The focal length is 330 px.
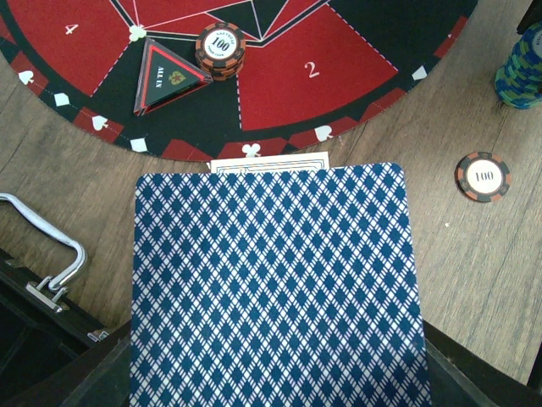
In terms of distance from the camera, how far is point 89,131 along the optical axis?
0.913 feet

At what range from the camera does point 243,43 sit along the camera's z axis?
26.2 cm

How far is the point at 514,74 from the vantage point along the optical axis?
0.245m

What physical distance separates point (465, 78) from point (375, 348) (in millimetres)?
279

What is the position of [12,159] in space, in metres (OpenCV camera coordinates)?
(-0.224, -0.040, 0.280)

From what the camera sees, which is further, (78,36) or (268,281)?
(78,36)

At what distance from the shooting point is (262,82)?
27.7 centimetres

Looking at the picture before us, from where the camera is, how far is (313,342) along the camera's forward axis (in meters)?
0.069

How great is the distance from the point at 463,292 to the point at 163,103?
0.918 feet

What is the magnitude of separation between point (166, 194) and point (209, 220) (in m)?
0.011

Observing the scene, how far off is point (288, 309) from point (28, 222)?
287 mm

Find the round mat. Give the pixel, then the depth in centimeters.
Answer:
(339, 77), 27.4 centimeters

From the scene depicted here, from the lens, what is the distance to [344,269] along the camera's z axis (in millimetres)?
71

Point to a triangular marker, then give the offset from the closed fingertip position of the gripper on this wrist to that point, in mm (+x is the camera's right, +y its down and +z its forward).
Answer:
[168, 79], offset (-89, -140, 179)

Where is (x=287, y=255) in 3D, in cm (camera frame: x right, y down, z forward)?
(0.3, 1.1, 7.2)

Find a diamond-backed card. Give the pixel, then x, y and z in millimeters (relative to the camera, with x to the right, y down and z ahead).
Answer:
(275, 288), at (0, 17, 71)

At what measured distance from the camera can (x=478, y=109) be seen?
26.6cm

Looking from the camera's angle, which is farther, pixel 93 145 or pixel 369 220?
pixel 93 145

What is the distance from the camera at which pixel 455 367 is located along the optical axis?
62 mm
